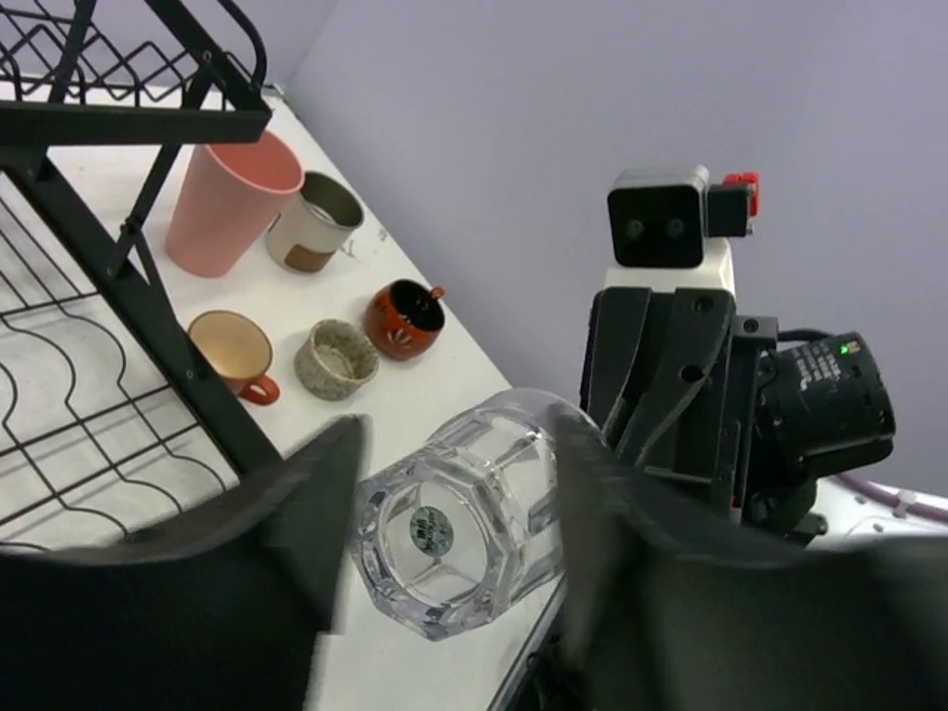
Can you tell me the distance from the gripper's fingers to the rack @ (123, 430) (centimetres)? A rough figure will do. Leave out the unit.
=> 36
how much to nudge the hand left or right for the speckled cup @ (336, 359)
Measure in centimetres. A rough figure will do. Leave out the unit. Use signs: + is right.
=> -13
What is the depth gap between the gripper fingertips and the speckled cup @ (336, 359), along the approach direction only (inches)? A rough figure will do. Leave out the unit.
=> 12
